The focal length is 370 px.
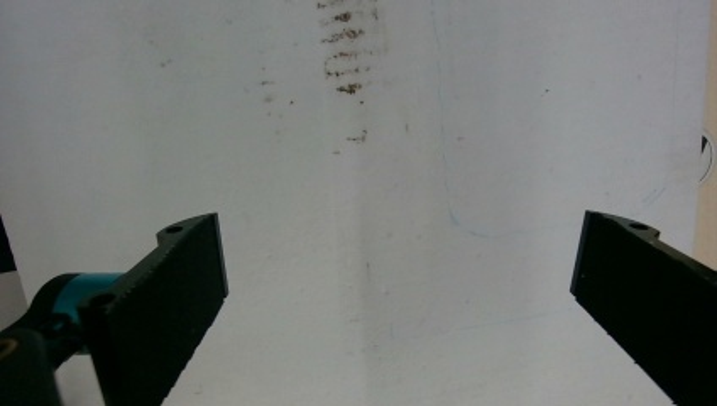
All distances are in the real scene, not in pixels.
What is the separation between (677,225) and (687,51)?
5.22 inches

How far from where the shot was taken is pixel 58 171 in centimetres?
24.2

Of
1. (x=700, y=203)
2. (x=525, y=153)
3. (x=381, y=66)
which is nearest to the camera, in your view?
(x=381, y=66)

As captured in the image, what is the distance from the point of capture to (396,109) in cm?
25.4

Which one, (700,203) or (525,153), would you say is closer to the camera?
(525,153)

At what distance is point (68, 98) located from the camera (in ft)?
0.769

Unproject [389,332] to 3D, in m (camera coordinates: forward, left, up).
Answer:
(0.284, -0.025, -0.101)

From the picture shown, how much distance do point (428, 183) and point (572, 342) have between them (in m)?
0.186

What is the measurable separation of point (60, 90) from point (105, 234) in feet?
0.317

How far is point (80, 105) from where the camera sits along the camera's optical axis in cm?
23.6

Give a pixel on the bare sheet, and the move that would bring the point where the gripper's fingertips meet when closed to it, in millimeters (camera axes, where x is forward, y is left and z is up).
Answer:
(381,254), offset (160, -8, -32)

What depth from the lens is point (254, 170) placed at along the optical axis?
0.829 feet

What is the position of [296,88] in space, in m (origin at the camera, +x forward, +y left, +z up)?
(0.246, 0.041, 0.076)

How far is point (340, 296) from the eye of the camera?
10.83 inches

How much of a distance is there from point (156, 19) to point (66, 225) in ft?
0.494

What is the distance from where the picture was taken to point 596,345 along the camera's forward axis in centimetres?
30.6

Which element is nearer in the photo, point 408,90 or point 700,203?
point 408,90

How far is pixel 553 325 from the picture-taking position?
29.8 centimetres
